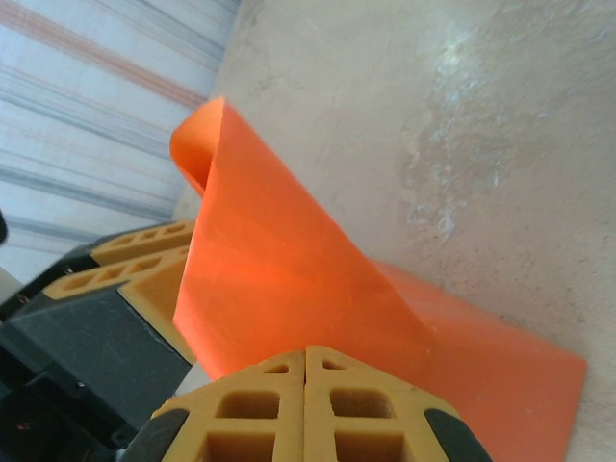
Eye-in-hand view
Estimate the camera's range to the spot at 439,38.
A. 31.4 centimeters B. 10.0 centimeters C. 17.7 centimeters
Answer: A. 31.4 centimeters
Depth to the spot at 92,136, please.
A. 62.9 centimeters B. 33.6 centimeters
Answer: A. 62.9 centimeters
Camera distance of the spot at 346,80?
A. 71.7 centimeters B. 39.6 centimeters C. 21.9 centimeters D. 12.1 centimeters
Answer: B. 39.6 centimeters
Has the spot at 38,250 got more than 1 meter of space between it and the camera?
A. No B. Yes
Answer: A. No
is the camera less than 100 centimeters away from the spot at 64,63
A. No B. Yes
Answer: B. Yes
